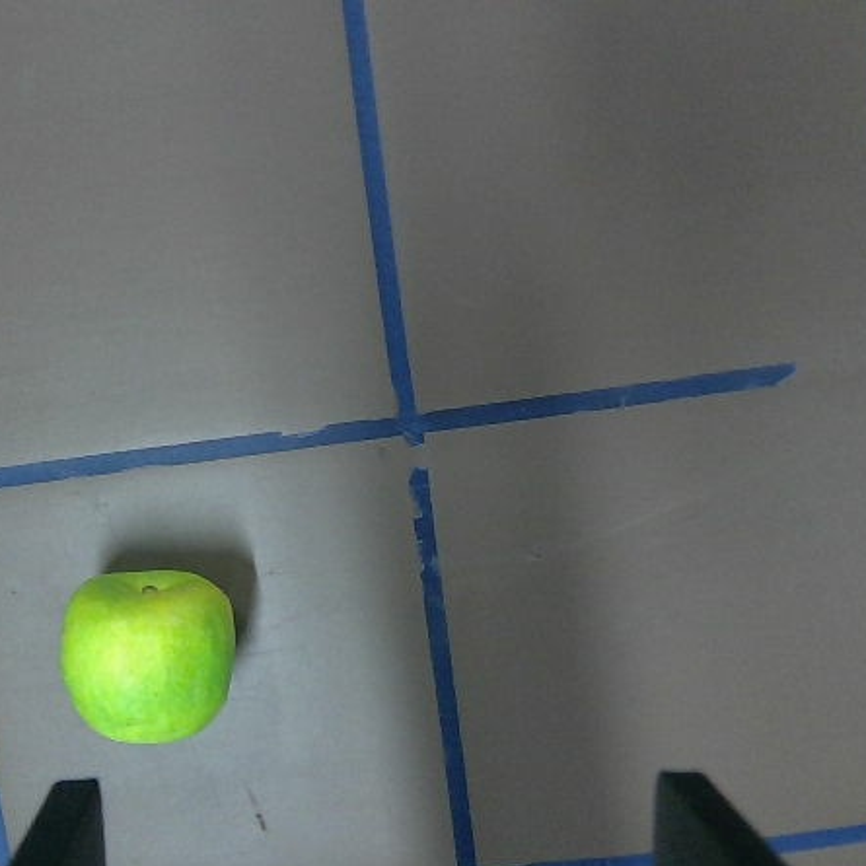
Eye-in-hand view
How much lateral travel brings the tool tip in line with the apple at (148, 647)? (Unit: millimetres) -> Left 79 mm
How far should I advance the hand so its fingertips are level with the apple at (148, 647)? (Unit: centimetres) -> 21.5 cm
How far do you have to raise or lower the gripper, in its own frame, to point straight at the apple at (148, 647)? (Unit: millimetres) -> Down 41 mm
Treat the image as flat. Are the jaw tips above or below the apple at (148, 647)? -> Below
